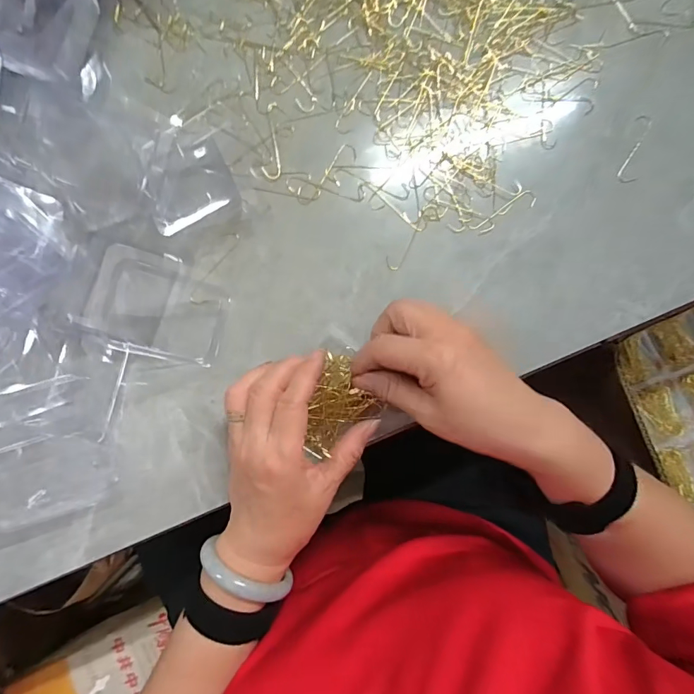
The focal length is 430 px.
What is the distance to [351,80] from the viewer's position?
357 mm

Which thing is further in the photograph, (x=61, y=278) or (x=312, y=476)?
(x=61, y=278)

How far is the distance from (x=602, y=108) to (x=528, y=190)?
10.2 centimetres

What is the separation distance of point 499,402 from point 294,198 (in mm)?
220

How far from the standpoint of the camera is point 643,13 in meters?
0.382

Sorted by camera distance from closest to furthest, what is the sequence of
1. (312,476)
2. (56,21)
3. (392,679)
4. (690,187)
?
(392,679) < (312,476) < (56,21) < (690,187)

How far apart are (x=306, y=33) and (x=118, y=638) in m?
0.721

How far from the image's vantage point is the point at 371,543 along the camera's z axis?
36.5cm

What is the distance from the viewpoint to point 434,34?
0.366 metres

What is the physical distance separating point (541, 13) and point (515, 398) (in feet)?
1.115

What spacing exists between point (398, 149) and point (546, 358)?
0.205m

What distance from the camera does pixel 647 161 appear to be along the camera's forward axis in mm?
365

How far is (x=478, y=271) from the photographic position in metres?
0.344

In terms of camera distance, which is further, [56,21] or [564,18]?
[564,18]

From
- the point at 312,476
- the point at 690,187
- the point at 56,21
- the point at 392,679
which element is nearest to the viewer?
the point at 392,679

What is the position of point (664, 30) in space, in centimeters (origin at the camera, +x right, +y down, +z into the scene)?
(27.9, -27.7, 37.8)

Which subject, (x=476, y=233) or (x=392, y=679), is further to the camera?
(x=476, y=233)

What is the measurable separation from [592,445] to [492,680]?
15.2 cm

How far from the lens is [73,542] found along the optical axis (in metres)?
0.306

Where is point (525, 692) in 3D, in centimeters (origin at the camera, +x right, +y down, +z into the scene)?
(8.5, 16.5, 19.7)

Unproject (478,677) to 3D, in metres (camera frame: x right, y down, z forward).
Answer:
(0.066, 0.165, 0.206)

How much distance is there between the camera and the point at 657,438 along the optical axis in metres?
0.570

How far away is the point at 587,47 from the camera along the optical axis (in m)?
0.373
